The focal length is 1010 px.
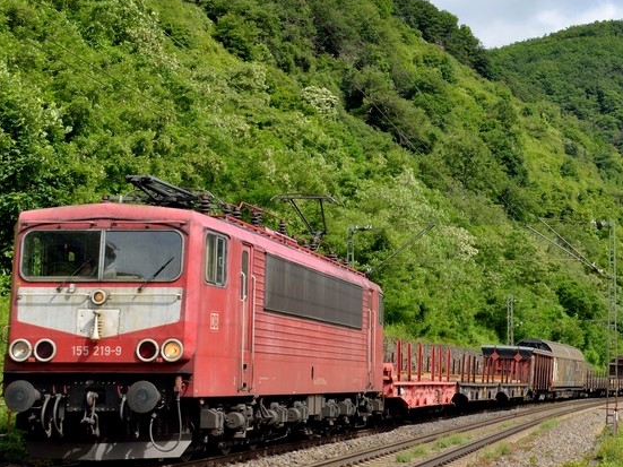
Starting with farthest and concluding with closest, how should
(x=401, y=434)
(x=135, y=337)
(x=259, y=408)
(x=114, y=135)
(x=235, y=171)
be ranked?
(x=235, y=171)
(x=114, y=135)
(x=401, y=434)
(x=259, y=408)
(x=135, y=337)

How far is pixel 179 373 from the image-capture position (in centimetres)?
1462

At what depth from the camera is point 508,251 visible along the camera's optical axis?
244 ft

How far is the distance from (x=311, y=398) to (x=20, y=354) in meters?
7.60

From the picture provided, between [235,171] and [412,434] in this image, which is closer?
[412,434]

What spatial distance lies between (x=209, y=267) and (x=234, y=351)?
1595 millimetres

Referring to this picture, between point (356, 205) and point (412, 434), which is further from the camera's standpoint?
point (356, 205)

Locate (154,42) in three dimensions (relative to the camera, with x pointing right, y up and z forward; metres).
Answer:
(-7.82, 9.56, 51.07)

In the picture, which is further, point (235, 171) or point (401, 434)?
point (235, 171)

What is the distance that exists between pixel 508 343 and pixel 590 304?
1806 cm

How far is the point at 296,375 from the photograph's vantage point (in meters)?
19.4

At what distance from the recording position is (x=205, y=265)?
15210 millimetres

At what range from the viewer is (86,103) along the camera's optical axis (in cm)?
3058

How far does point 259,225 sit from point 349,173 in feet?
140

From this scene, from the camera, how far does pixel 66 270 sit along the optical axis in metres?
15.2

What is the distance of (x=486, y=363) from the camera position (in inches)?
1603

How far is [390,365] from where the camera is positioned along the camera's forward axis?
28.2 metres

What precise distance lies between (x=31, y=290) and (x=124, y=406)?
88.5 inches

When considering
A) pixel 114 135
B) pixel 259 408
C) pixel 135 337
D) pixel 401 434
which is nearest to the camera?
pixel 135 337

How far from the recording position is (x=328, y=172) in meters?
57.9

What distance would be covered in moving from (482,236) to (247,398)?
52.3 meters

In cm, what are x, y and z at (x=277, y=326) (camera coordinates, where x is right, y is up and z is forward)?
(-60, -166, 1813)

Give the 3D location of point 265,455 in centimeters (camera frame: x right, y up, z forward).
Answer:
(-86, -418, 1915)
